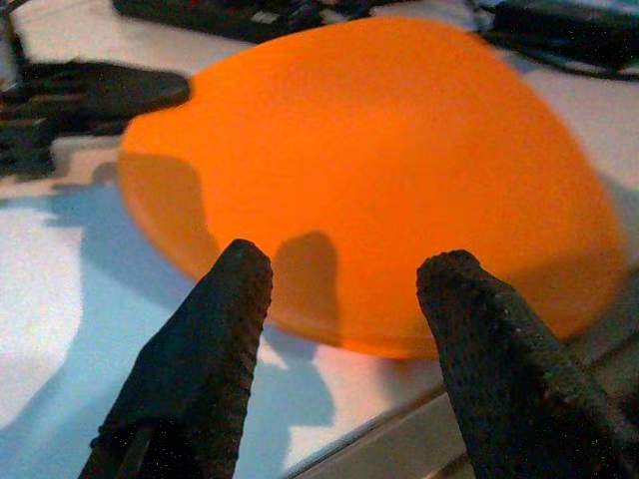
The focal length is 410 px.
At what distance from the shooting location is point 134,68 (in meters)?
0.216

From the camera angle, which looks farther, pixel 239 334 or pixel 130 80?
pixel 130 80

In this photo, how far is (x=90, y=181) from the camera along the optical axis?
9.49 inches

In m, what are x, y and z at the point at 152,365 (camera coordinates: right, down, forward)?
(-0.026, 0.021, 0.062)

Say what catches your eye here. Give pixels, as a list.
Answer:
- plate [379,169]

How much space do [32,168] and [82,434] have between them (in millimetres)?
128

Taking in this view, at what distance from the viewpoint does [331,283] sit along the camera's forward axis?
16.4 cm

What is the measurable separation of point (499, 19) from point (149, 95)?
1.238ft

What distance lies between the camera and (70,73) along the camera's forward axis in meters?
0.202

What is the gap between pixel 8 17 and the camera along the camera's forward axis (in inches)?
7.14

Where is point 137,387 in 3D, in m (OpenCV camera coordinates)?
(-0.027, 0.023, 0.059)

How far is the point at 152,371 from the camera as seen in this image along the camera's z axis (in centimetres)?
6.1

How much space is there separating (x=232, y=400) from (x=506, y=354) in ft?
0.149

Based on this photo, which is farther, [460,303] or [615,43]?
[615,43]

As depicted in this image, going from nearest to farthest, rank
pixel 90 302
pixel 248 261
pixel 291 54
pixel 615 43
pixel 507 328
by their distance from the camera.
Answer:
pixel 507 328 → pixel 248 261 → pixel 90 302 → pixel 291 54 → pixel 615 43

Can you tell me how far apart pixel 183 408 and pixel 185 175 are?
0.525 ft

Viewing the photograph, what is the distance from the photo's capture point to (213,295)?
0.074 m

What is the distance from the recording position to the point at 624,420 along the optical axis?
0.174ft
